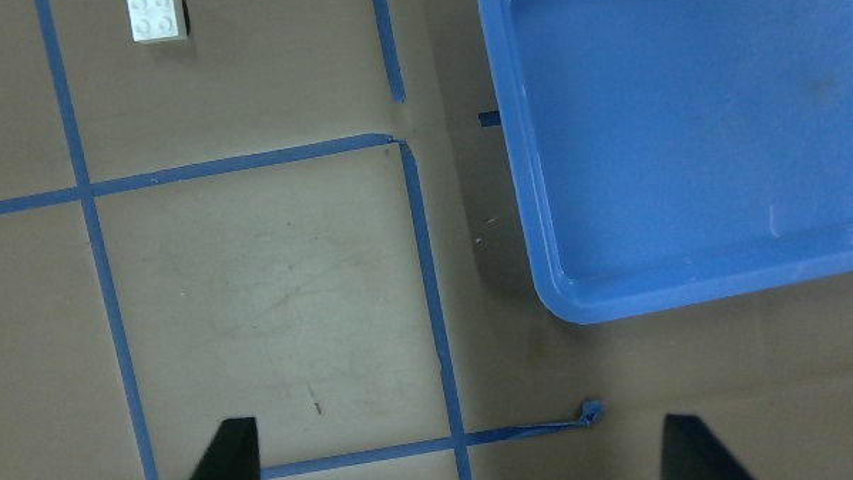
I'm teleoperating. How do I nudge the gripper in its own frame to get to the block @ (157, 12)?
18.2 cm left; 14.3 cm up; 29.3 cm forward
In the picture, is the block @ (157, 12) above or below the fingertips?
above
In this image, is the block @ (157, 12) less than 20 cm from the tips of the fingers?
no
